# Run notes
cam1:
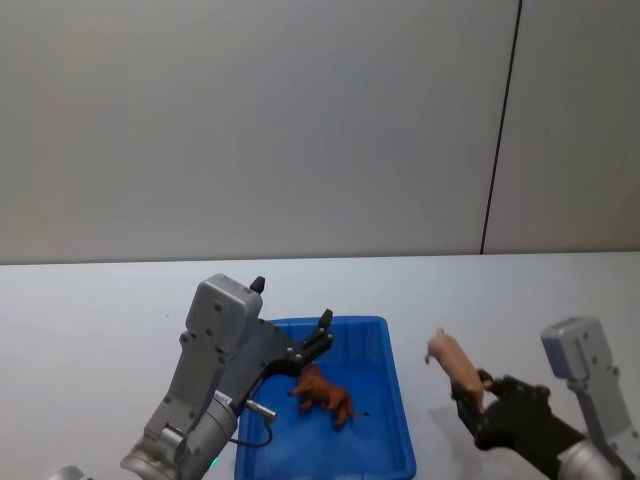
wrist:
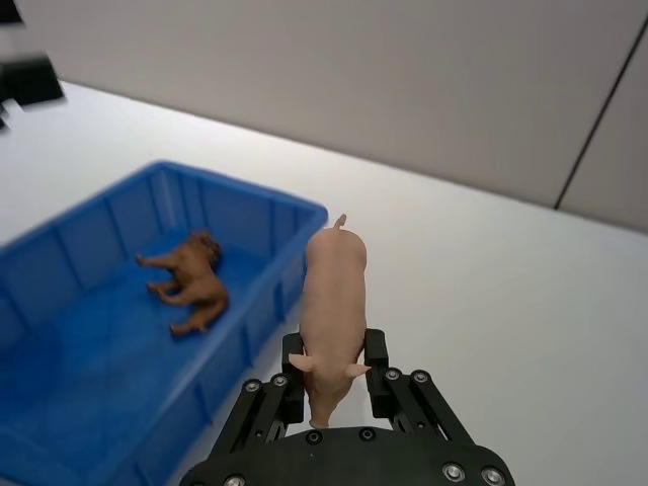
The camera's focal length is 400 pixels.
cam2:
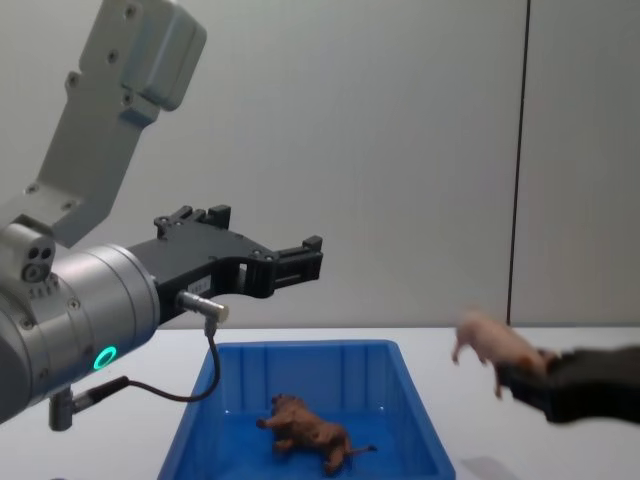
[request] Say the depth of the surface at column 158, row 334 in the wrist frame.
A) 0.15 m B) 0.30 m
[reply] B
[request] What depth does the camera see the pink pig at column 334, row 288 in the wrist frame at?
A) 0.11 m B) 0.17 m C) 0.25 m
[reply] B
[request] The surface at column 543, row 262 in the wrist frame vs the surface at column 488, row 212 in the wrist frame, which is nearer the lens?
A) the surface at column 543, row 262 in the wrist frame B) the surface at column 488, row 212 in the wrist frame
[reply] A
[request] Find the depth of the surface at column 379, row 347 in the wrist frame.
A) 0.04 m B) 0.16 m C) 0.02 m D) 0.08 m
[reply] B
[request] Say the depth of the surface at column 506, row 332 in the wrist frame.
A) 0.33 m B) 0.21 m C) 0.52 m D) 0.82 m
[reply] A
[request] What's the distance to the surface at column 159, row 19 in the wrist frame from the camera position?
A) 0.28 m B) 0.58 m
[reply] B
